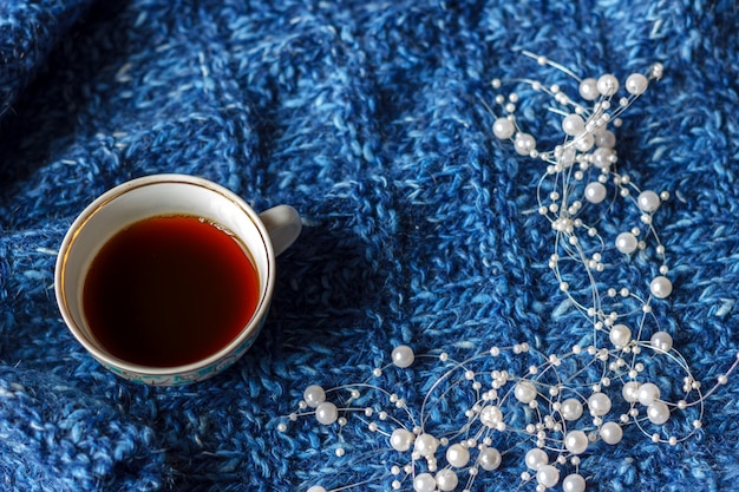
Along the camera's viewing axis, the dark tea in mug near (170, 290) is 548 mm out.
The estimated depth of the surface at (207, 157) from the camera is 598 mm.
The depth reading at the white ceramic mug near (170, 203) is 555 mm.
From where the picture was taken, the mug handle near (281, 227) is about 547 mm away.
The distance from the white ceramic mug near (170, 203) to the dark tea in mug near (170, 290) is 36 mm.
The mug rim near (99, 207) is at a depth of 543 mm.
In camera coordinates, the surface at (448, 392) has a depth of 567 mm.
